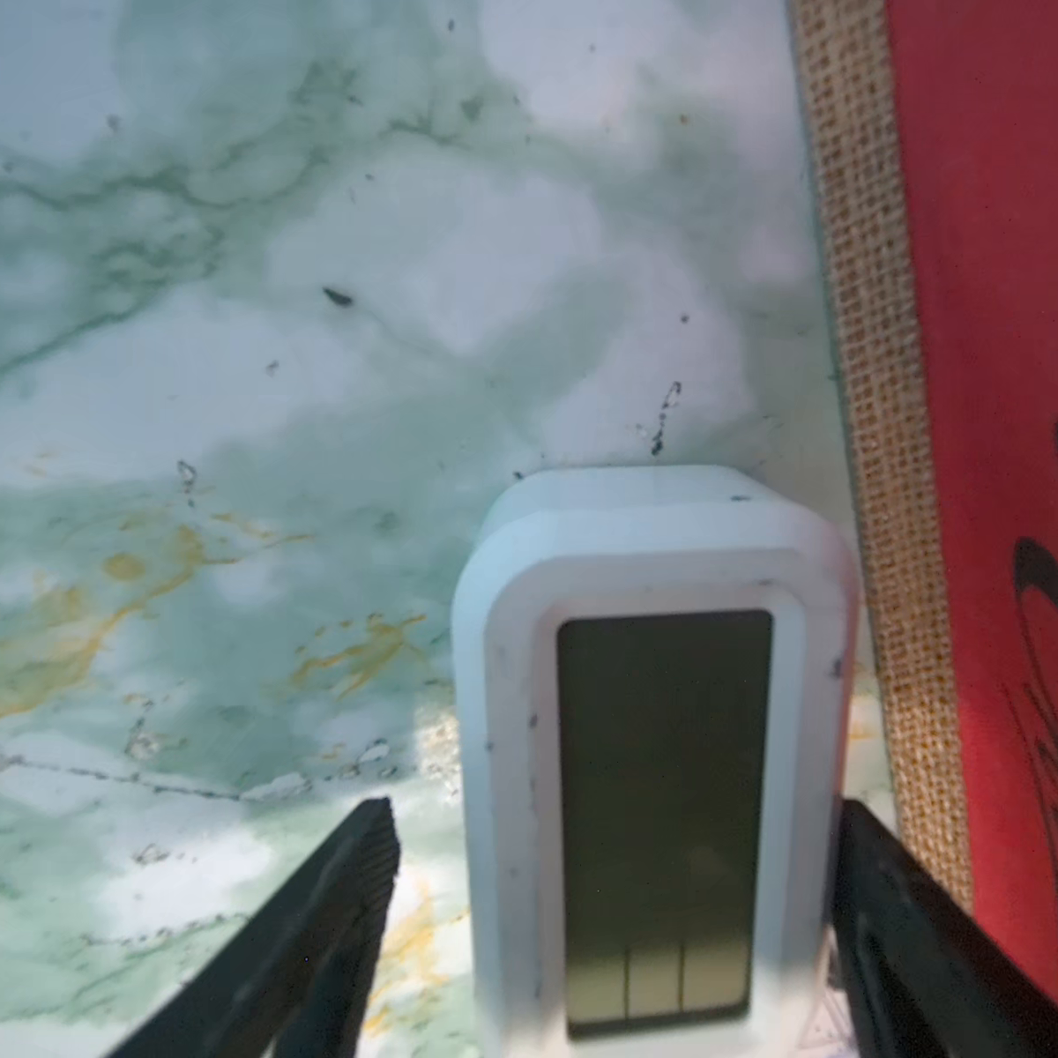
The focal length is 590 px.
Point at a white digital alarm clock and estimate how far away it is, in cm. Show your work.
Position in the image: (653, 611)
Edges: (463, 762), (841, 762)
Span in pixels = 841 − 463 = 378 px
True span ≈ 5.1 cm
Depth = focal length × true span ÷ span in pixels = 590 × 5.1 ÷ 378 = 8.0 cm
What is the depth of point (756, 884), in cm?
8.6
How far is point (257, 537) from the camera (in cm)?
9.3
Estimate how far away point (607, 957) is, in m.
0.086
